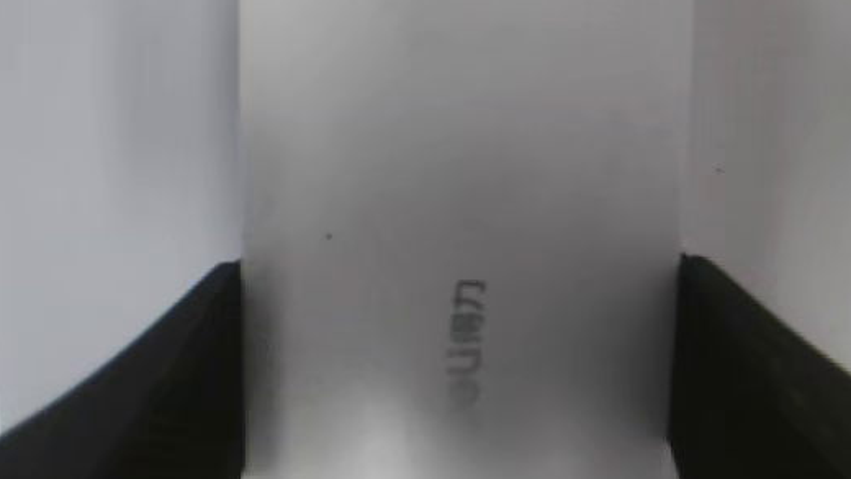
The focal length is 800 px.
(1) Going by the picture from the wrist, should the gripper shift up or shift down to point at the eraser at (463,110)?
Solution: Up.
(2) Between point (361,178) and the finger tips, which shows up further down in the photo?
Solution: The finger tips.
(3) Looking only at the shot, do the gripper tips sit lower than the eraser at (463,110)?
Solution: Yes.
